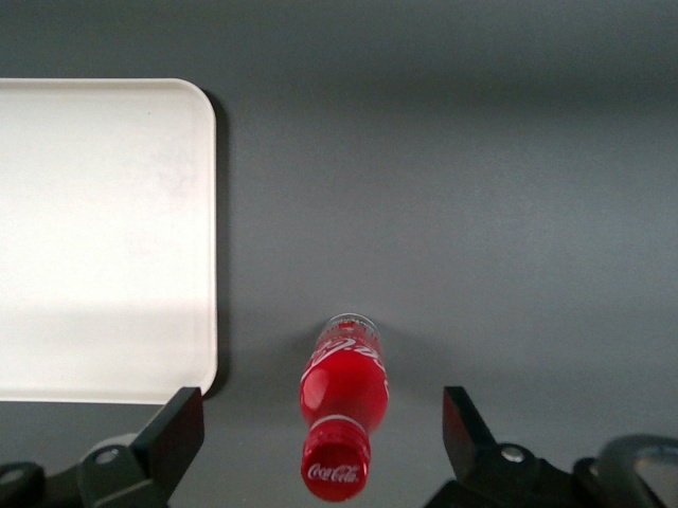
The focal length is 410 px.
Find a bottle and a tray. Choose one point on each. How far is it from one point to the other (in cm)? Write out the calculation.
Bottle: pixel (344, 385), depth: about 20.9 cm
Tray: pixel (109, 298), depth: about 34.3 cm
Gap across the image: about 20.1 cm
Depth gap = 34.3 - 20.9 = 13.4 cm
Straight-line distance = sqrt(gap across the image^2 + depth gap^2) = sqrt(20.1^2 + 13.4^2) = 24.2 cm
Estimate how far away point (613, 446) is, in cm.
34.2
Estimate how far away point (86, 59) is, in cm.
33.2
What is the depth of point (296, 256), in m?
0.34
